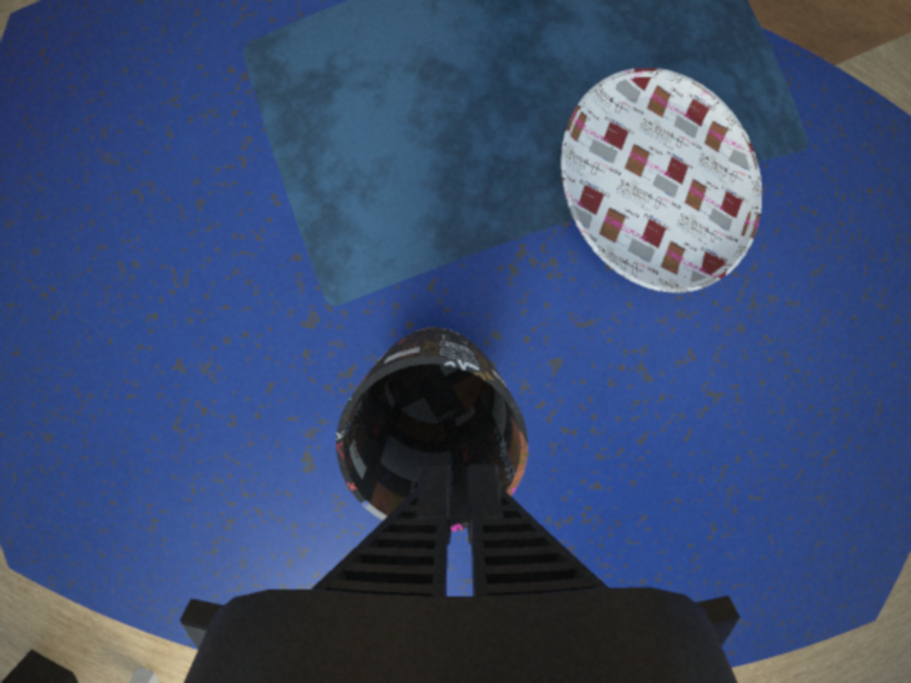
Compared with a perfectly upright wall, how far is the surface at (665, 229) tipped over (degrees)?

90

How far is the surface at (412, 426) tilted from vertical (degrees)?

5

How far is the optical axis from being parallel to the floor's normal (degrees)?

9

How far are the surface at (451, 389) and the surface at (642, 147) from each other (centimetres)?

25

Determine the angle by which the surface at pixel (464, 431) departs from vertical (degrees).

4

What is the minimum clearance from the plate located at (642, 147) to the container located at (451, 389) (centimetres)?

11

